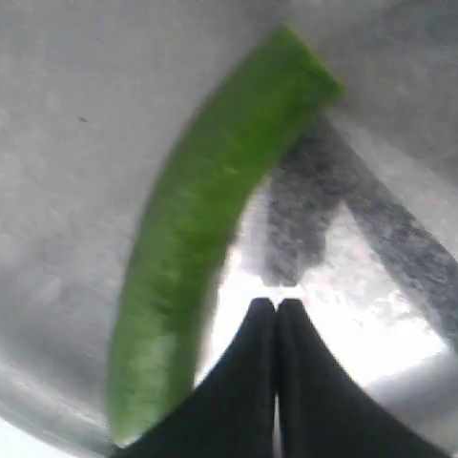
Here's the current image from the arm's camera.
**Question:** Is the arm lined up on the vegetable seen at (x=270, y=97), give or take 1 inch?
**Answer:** nope

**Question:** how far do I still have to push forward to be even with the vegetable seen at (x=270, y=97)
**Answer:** approximately 2.1 centimeters

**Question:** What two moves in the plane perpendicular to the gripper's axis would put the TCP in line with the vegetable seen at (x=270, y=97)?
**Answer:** left: 0.2 centimeters, then up: 5.6 centimeters

